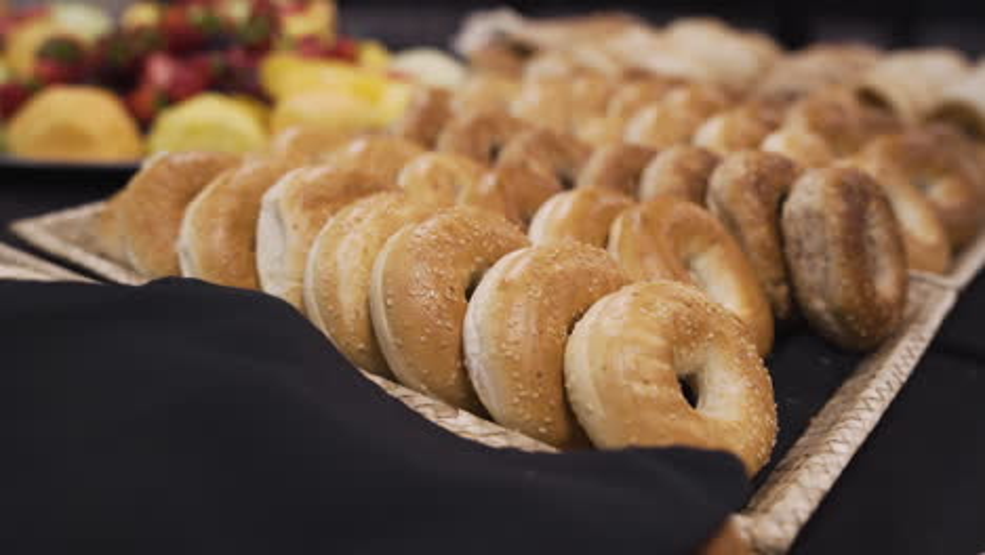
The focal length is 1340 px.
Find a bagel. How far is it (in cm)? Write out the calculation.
Position in the image: (657, 366)
Endpoints: (571, 335), (775, 419)
Apparent size = sqrt((775 - 571)**2 + (419 - 335)**2) = 221 px
True size ~ 10.3 cm
Distance from the camera = focal length * true size / apparent size = 1340 * 10.3 / 221 = 62.5 cm
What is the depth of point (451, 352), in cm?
65.3
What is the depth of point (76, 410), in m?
0.550
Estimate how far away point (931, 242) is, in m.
0.869
